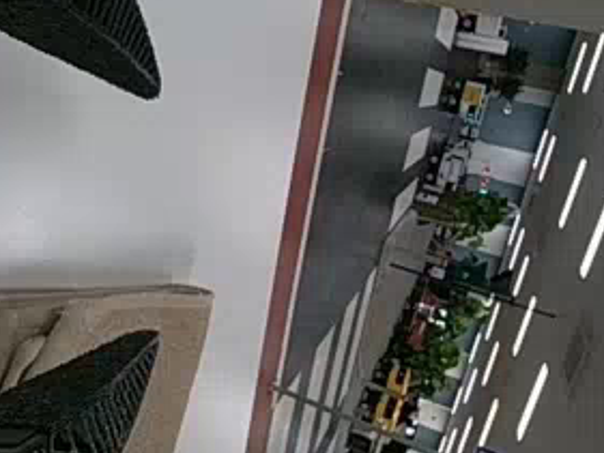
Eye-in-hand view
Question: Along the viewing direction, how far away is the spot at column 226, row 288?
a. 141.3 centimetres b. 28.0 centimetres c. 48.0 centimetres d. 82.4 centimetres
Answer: c

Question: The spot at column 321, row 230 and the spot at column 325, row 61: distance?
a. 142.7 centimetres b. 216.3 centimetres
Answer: a

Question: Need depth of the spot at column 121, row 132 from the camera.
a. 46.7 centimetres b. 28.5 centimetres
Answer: b

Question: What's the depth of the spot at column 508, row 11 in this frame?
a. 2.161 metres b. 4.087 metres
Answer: a

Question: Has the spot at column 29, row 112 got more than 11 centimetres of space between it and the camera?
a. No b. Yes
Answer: b

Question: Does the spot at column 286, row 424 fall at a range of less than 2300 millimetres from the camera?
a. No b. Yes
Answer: a

